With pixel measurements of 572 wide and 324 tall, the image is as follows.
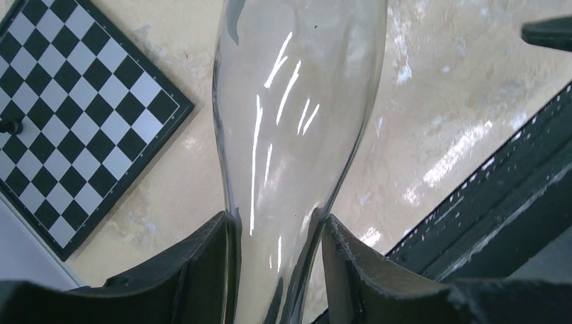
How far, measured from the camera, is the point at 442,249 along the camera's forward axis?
0.363 meters

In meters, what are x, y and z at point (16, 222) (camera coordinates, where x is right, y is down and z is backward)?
(-0.459, 0.103, -0.523)

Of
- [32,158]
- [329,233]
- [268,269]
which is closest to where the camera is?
[329,233]

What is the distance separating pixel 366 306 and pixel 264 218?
10.5 cm

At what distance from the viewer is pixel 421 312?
42mm

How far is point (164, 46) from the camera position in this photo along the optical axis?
1.429 feet

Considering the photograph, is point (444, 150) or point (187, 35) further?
point (187, 35)

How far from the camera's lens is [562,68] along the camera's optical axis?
1.099ft

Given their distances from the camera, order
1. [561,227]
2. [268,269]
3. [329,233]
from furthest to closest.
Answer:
[561,227], [268,269], [329,233]

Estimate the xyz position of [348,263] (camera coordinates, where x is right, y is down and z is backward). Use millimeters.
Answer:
(17, 28, -82)

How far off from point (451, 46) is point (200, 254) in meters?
0.386

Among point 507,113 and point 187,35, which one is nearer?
point 507,113

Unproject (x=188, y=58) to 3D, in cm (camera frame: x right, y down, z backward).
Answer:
(-13.6, -14.4, -42.9)

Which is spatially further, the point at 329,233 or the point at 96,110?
the point at 96,110

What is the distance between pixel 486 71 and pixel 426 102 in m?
0.075

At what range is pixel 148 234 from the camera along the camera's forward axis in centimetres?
45.3

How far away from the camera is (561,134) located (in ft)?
1.093

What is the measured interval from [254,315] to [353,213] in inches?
10.10

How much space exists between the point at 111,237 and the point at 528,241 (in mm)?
561

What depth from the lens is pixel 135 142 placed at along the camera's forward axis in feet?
1.402

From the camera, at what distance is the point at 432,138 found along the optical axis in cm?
36.7

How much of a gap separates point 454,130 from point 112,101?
45.6 centimetres

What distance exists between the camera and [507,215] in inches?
13.58
